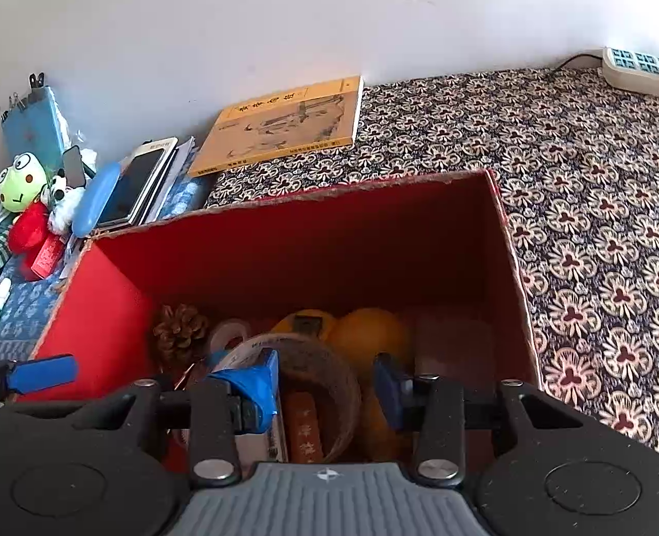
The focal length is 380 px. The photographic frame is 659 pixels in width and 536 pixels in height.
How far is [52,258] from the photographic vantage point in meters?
0.565

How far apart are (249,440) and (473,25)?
574 mm

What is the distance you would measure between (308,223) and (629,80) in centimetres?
49.7

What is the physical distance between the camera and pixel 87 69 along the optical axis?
0.558m

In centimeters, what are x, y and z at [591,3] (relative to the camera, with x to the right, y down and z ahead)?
(38.5, -38.6, 35.7)

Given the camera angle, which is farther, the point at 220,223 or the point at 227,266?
the point at 227,266

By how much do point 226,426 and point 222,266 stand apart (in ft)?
0.680

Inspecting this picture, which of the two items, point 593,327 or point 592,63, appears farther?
point 592,63

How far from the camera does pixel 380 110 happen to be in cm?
49.0

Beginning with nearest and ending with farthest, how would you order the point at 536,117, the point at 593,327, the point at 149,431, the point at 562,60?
1. the point at 149,431
2. the point at 593,327
3. the point at 536,117
4. the point at 562,60

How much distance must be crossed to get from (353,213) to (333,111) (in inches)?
13.18

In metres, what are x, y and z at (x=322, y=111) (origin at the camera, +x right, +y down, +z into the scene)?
(-0.010, -0.218, 0.504)

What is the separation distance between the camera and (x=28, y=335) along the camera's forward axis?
0.460 m

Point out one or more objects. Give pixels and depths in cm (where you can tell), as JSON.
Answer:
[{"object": "yellow book", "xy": [283, 125], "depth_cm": 51.1}, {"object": "orange ball", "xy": [370, 335], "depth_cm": 22.3}, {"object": "open red box", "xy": [289, 248], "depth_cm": 24.3}, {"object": "power strip", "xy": [652, 74]}, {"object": "wide brown tape roll", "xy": [324, 366], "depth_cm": 22.2}]

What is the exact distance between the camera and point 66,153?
0.584 m

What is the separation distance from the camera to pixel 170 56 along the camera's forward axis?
1.782 ft

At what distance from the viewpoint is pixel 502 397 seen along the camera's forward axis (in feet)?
0.261

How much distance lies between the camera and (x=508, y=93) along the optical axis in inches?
17.17
